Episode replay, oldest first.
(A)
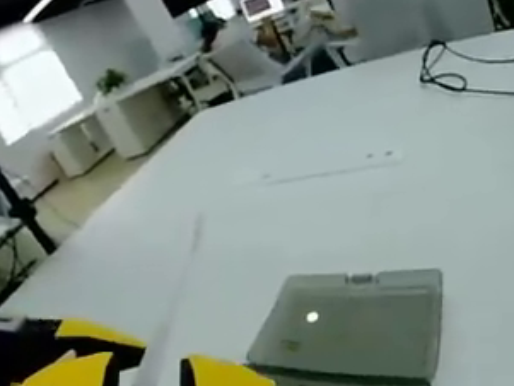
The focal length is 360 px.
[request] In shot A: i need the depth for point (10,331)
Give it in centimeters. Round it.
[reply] 14 cm
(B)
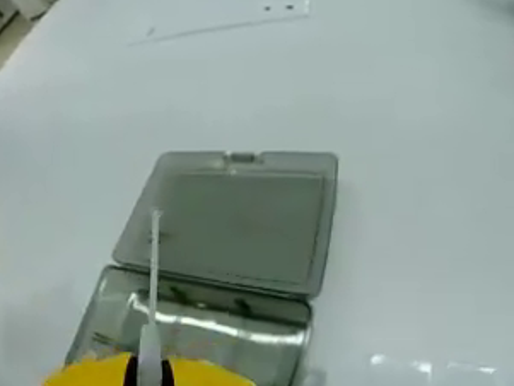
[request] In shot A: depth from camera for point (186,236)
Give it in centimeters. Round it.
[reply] 59 cm
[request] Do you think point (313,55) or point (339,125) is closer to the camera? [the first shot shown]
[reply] Point (339,125)
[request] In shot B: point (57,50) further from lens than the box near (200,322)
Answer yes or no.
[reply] Yes
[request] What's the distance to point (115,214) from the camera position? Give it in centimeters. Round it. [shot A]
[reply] 80 cm
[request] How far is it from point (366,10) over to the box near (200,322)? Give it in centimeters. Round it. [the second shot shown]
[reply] 42 cm
